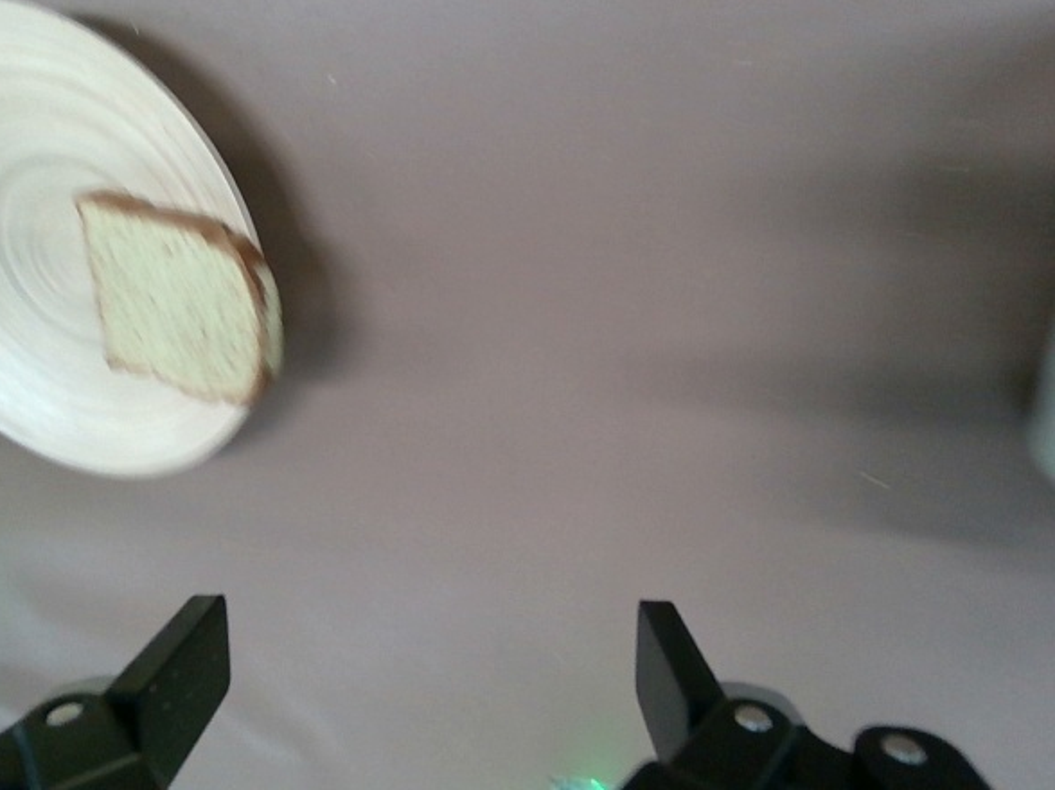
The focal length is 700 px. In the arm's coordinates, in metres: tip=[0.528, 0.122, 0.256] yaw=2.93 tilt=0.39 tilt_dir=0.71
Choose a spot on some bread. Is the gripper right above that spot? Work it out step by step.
Bread: at (186, 288)
Going straight down, the gripper lands at: (571, 284)
Error right in the picture ~ -0.230 m
Error up in the picture ~ -0.010 m
Picture right, in the arm's axes = (cos(yaw), sin(yaw)) = (cos(2.93), sin(2.93)) = (-0.978, 0.210)
Picture up, in the arm's axes = (-sin(yaw), cos(yaw)) = (-0.210, -0.978)
Move = error right * picture right + error up * picture up = -0.230 * (-0.978, 0.210) + (-0.010) * (-0.210, -0.978) = (0.227, -0.039) m
Goal = tip + move = (0.528, 0.122) + (0.227, -0.039) = (0.755, 0.083) m
Length of the move = sqrt(0.227**2 + (-0.039)**2) = 0.230 m
Lined up (within 0.02 m)? 0.230 >= 0.02, so no
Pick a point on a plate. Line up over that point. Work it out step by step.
Plate: at (31, 112)
Going straight down, the gripper lands at: (571, 284)
Error right in the picture ~ -0.320 m
Error up in the picture ~ 0.091 m
Picture right, in the arm's axes = (cos(yaw), sin(yaw)) = (cos(2.93), sin(2.93)) = (-0.978, 0.210)
Picture up, in the arm's axes = (-sin(yaw), cos(yaw)) = (-0.210, -0.978)
Move = error right * picture right + error up * picture up = -0.320 * (-0.978, 0.210) + 0.091 * (-0.210, -0.978) = (0.294, -0.156) m
Goal = tip + move = (0.528, 0.122) + (0.294, -0.156) = (0.822, -0.034) m
Length of the move = sqrt(0.294**2 + (-0.156)**2) = 0.333 m
Lined up already (within 0.02 m)? 0.333 >= 0.02, so no
